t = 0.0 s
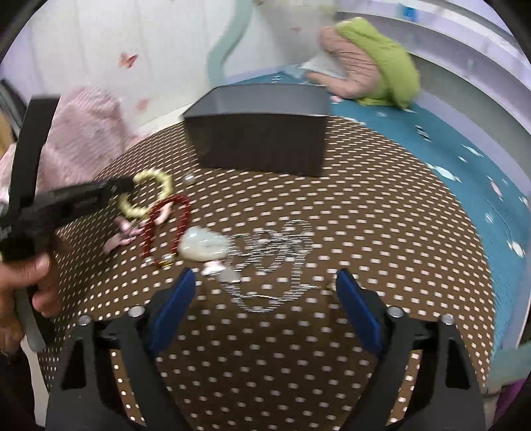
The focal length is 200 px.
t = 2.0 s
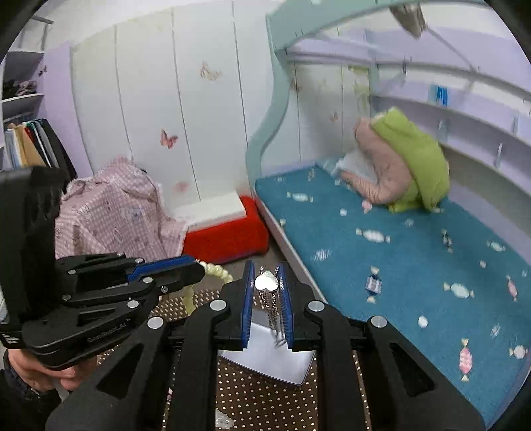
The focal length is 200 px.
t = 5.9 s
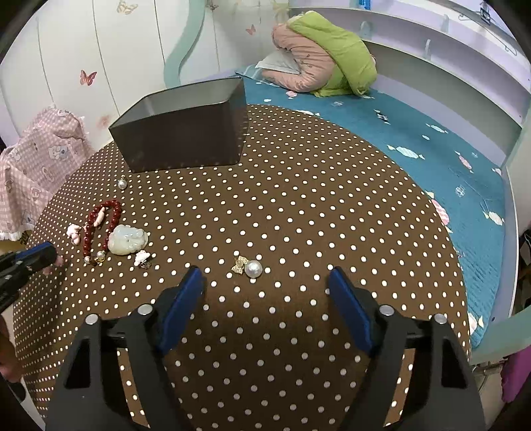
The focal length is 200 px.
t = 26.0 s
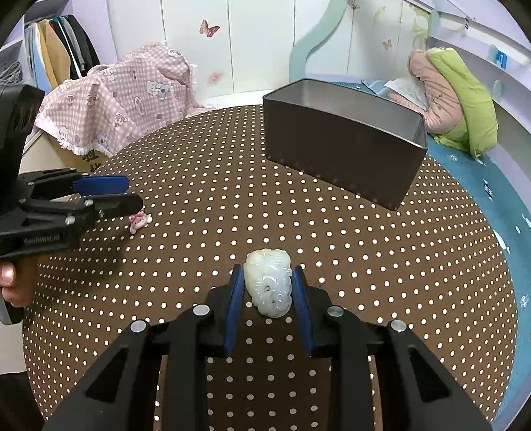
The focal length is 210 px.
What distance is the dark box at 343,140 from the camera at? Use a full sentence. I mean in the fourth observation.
Along the camera's viewing axis, the dark box at 343,140 is 6.0 inches out.

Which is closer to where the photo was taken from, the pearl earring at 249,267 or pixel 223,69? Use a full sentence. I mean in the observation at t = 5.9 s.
Between the pearl earring at 249,267 and pixel 223,69, the lens is nearest to the pearl earring at 249,267.

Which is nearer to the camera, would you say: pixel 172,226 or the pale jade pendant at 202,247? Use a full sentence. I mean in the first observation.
Between pixel 172,226 and the pale jade pendant at 202,247, the lens is nearest to the pale jade pendant at 202,247.

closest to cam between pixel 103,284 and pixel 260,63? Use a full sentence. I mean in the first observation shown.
Pixel 103,284 and pixel 260,63 differ in depth, and the closer of them is pixel 103,284.

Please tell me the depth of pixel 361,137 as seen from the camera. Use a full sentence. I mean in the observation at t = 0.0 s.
The distance between the camera and pixel 361,137 comes out to 9.7 inches.

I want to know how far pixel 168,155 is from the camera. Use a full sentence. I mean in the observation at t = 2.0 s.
Seen from the camera, pixel 168,155 lies at a depth of 48.1 inches.

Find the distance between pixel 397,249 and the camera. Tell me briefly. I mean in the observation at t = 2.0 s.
The distance from the camera to pixel 397,249 is 30.4 inches.

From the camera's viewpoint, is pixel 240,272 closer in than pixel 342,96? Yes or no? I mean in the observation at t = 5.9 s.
Yes.

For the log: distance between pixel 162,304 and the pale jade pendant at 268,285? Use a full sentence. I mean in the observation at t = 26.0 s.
The straight-line distance between pixel 162,304 and the pale jade pendant at 268,285 is 3.0 inches.

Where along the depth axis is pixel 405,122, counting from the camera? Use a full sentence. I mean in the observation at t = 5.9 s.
Seen from the camera, pixel 405,122 lies at a depth of 32.3 inches.

